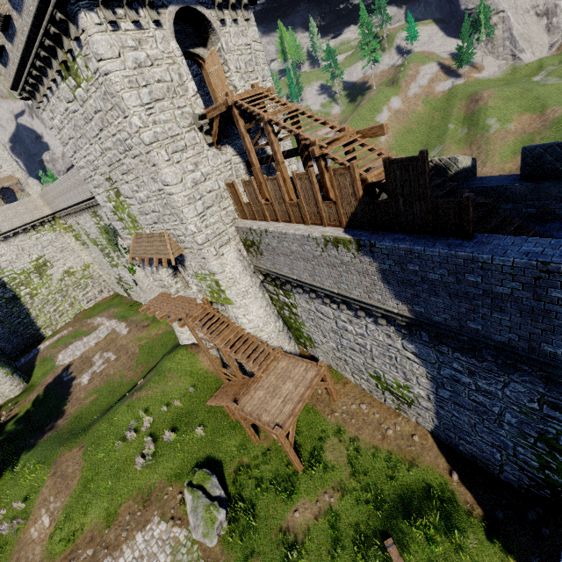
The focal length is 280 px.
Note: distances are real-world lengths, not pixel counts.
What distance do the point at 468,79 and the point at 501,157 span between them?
2657 centimetres

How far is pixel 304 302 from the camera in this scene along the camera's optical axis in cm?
1548

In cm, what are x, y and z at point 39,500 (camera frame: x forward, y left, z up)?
(1642, 1414, -1286)

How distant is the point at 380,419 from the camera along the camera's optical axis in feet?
46.5

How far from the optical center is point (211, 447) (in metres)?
16.4

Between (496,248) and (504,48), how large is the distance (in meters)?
83.6

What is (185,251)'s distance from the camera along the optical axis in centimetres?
1591

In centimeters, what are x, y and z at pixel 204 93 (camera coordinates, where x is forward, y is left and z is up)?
(1878, 514, 1253)

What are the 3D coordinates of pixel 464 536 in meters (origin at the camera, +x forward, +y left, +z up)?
(9.84, -6.44, -8.97)

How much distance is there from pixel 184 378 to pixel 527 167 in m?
22.3

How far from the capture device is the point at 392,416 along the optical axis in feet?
45.8

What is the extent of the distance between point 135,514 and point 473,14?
97491 millimetres

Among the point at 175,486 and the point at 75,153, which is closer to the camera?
the point at 175,486

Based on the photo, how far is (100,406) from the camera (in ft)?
75.7

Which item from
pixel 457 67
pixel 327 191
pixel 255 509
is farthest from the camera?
pixel 457 67

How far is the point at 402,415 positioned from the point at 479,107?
62.5m

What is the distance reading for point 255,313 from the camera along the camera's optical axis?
16.6m

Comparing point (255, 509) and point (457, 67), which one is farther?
point (457, 67)

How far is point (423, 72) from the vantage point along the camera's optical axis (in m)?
63.7

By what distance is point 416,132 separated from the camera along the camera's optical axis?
59250 mm

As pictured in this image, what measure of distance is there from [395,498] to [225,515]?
747 centimetres

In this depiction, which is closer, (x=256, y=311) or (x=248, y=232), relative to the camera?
(x=248, y=232)

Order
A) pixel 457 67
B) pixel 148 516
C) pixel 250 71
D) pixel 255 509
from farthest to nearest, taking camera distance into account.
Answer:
pixel 457 67 → pixel 250 71 → pixel 148 516 → pixel 255 509
